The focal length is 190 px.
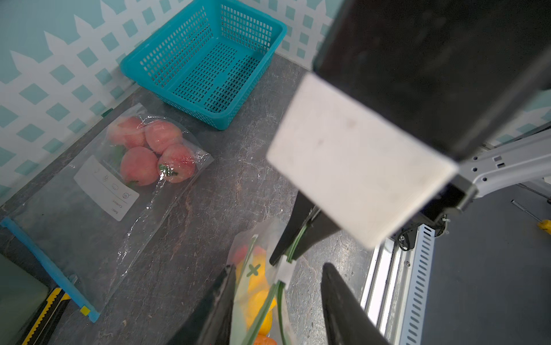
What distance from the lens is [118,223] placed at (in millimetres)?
386

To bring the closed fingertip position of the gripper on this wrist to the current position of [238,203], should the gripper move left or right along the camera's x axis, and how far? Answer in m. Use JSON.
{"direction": "left", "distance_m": 0.087}

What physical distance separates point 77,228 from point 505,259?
0.94 meters

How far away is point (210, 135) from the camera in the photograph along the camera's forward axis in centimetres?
49.3

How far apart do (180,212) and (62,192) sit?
0.24 m

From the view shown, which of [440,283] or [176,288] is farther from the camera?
[440,283]

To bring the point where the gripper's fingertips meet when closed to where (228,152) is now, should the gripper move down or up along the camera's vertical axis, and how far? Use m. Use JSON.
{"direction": "up", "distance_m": 0.085}

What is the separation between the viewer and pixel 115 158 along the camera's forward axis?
0.37m

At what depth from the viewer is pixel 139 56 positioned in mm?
436

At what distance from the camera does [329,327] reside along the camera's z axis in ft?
0.28

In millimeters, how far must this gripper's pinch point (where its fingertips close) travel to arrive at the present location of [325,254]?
357

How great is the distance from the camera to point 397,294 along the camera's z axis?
401 millimetres

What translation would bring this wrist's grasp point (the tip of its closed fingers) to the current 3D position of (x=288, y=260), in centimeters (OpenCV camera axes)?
(0.7, 0.5, 2.6)

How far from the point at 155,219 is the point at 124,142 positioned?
0.16 m

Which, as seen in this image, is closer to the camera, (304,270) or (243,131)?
(304,270)

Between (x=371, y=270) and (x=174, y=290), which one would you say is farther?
(x=371, y=270)

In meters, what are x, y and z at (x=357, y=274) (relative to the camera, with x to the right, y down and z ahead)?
(0.169, 0.212, 0.407)

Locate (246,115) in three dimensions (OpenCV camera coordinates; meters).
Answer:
(-0.085, -0.132, 0.529)

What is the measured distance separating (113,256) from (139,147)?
20.0 centimetres

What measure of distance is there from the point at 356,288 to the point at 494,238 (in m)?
0.39

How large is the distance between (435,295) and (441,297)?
0.042 feet

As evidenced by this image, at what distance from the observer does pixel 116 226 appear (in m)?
0.38

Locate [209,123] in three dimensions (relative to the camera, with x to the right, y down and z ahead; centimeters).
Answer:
(-17.1, -10.2, 48.3)

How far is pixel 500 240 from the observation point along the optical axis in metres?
0.47

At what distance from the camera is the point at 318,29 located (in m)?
0.59
